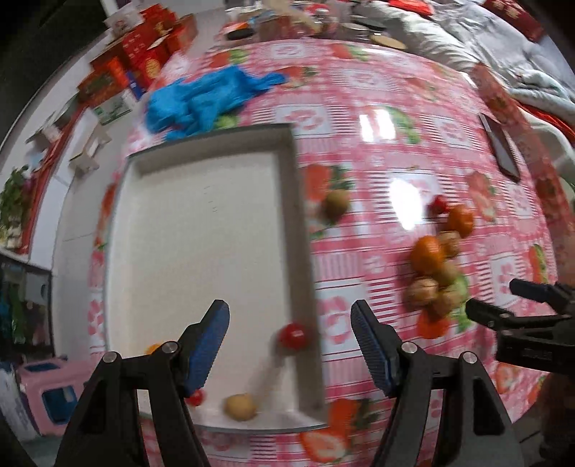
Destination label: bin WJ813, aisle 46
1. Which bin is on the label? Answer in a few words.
Bin WJ813
2. the depth at the white tray at (201, 230)? Report lengths in centimetres. Roughly is fine. Answer in a sentence.
The white tray at (201, 230) lies at roughly 21 cm from the camera.
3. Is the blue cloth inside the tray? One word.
No
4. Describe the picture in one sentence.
Black gripper fingers reach over a table with a pink patterned tablecloth, where small round fruit-like items lie both in a large white tray and on the cloth, with a crumpled blue cloth nearby.
